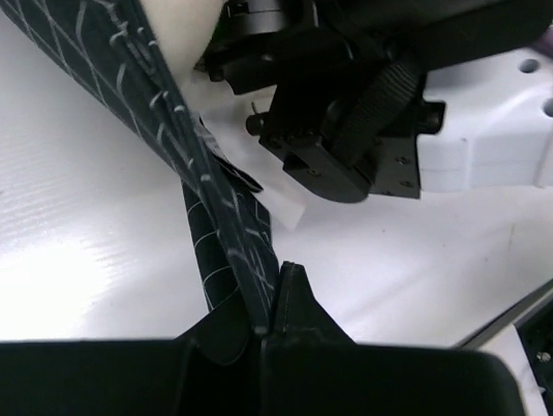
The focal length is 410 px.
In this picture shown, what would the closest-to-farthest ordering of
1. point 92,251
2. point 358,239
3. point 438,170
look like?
point 438,170 → point 92,251 → point 358,239

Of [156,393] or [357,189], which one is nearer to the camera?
[156,393]

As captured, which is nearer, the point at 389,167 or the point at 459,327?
the point at 389,167

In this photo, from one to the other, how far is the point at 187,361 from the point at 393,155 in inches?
5.51

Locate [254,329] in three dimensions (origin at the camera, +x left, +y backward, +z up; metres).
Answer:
(0.004, -0.083, -0.025)

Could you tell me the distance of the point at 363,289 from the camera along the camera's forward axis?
0.368 metres

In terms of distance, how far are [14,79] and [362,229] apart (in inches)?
11.82

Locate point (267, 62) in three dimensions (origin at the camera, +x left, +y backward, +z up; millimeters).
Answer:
(3, -139, 49)

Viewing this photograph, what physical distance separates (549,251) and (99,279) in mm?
505

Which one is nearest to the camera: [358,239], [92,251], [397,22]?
[397,22]

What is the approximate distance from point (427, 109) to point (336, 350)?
0.142 metres

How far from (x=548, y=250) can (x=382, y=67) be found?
1.558ft

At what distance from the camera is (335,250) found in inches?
14.35

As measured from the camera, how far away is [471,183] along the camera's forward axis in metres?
0.163

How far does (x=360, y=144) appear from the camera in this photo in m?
0.155

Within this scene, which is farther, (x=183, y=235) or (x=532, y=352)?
(x=532, y=352)

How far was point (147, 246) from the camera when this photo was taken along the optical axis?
0.995 ft

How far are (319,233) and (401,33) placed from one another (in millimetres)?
257

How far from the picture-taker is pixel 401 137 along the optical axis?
0.498ft

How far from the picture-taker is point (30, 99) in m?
0.292

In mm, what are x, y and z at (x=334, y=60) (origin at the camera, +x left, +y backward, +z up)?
(-19, -131, 48)

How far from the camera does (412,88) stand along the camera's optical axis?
5.38 inches

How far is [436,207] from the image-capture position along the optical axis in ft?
1.390
